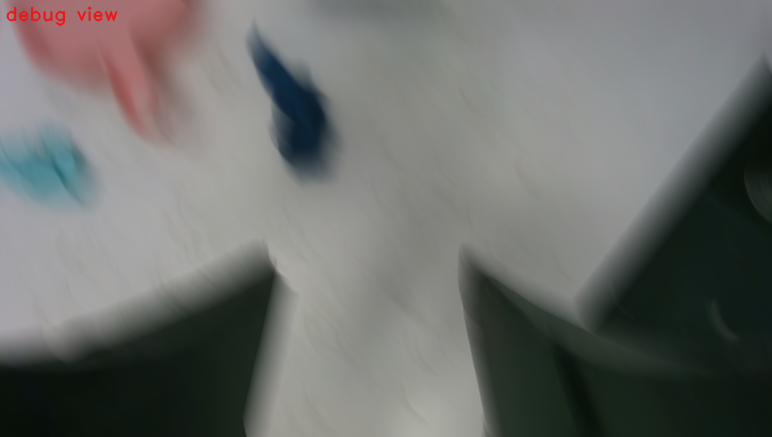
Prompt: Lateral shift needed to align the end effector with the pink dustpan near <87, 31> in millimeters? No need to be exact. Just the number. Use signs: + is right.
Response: -251

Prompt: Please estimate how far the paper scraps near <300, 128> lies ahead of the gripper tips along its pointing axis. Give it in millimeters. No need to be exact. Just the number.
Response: 167

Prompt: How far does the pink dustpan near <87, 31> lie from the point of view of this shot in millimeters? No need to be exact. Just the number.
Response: 331

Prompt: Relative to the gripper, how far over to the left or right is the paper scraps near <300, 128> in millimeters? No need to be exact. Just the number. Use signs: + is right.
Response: -61

